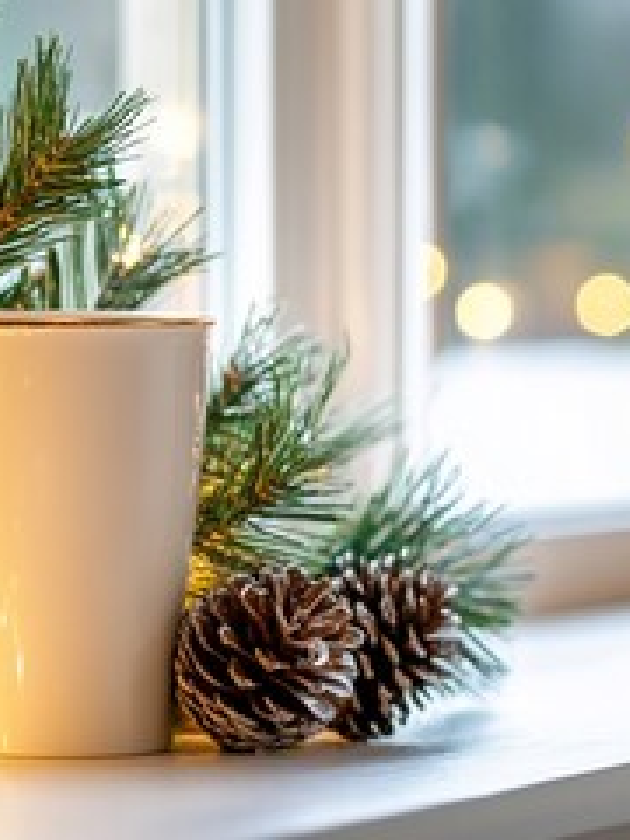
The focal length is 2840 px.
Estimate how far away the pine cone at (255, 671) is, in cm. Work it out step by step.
Opposite edges: (172, 667), (356, 667)
Actual size: about 6.9 cm
Size in the image = 356 - 172 = 184 px
Distance from the camera = focal length * actual size / size in the image = 2840 * 6.9 / 184 = 106.5 cm
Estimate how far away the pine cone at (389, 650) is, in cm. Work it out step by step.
Opposite edges: (393, 559), (393, 734)
Actual size: about 6.9 cm
Size in the image = 734 - 559 = 175 px
Distance from the camera = focal length * actual size / size in the image = 2840 * 6.9 / 175 = 112.0 cm
